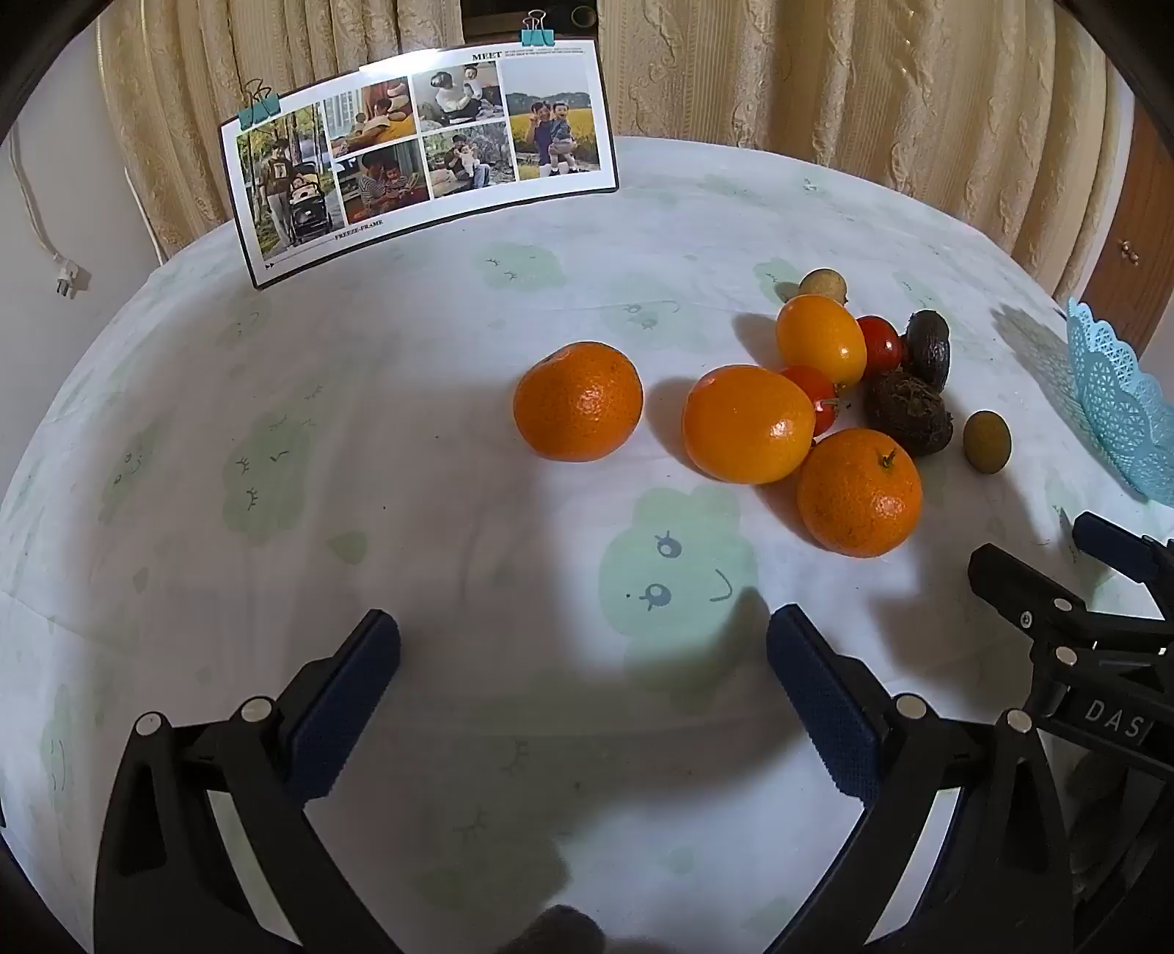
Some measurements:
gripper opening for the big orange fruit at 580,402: 39 millimeters.
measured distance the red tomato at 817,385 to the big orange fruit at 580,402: 83 millimeters.
